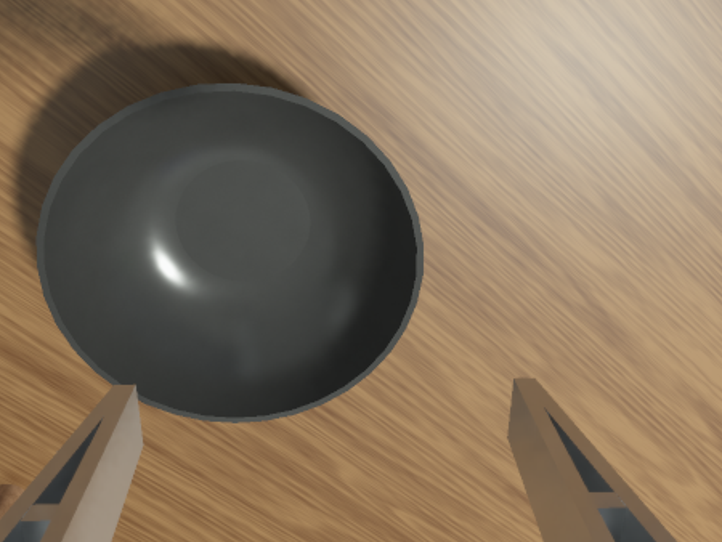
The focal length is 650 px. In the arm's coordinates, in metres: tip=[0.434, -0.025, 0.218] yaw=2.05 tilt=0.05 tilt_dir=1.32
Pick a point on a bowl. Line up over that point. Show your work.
Bowl: at (230, 252)
Going straight down, the gripper lands at: (309, 131)
Error right in the image ≈ -0.039 m
Error up in the image ≈ -0.066 m
Image right, in the arm's axes = (cos(yaw), sin(yaw)) = (cos(2.05), sin(2.05)) = (-0.461, 0.887)
Image up, in the arm's axes = (-sin(yaw), cos(yaw)) = (-0.887, -0.461)
Move = error right × image right + error up × image up = -0.039 × (-0.461, 0.887) + (-0.066) × (-0.887, -0.461) = (0.077, -0.004) m
Target = tip + move = (0.434, -0.025) + (0.077, -0.004) = (0.511, -0.029) m
Distance to move = √(0.077² + (-0.004)²) = 0.077 m
Lined up to begin with (within 0.02 m)? 0.077 ≥ 0.02, so no
